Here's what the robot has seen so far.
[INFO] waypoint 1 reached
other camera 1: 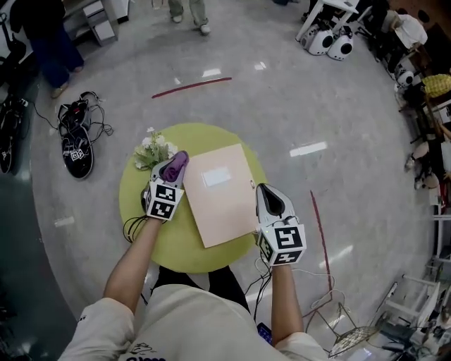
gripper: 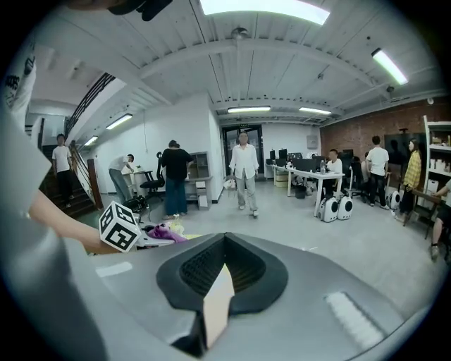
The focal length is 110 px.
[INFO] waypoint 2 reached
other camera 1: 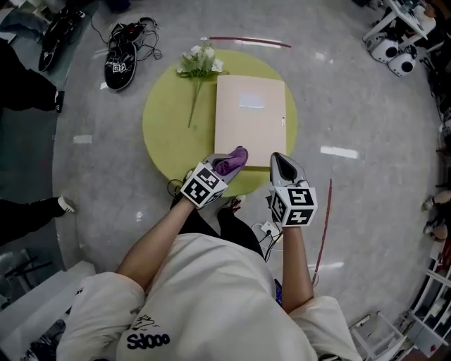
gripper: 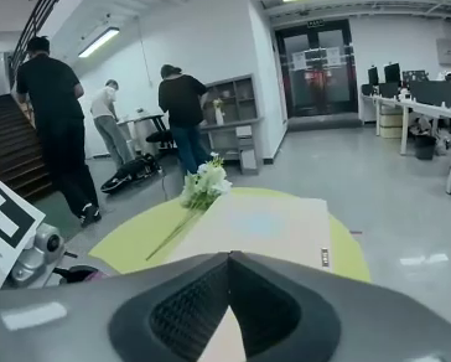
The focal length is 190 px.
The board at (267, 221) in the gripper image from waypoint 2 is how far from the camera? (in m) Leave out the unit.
0.34

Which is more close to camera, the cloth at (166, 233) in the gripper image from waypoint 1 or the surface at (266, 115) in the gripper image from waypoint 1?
cloth at (166, 233) in the gripper image from waypoint 1

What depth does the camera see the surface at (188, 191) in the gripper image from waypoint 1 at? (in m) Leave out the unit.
2.48

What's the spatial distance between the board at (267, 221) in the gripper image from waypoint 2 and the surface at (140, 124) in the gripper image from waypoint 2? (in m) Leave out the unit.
2.93

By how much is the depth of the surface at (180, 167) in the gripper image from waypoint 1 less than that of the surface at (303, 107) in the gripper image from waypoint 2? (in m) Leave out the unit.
2.45

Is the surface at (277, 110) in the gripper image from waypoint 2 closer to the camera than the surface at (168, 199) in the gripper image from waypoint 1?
No.

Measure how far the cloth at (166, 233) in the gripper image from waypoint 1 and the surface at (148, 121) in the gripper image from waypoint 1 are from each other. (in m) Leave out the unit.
3.40

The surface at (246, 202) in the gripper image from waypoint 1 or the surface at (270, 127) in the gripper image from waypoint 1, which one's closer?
surface at (246, 202) in the gripper image from waypoint 1

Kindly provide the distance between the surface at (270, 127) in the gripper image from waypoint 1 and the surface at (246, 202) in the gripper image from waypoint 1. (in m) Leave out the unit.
3.58

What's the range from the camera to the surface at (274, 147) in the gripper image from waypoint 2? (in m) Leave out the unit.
2.80

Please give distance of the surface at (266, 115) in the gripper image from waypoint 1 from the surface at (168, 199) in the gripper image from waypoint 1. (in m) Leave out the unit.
4.45

